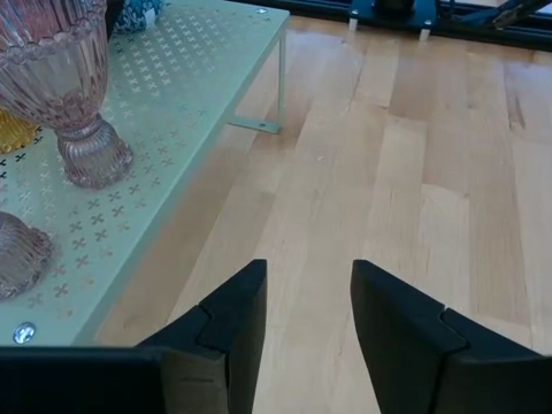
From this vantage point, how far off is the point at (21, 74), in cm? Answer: 14.1
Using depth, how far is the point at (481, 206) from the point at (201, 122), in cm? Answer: 29.2
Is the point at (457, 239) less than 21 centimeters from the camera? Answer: no
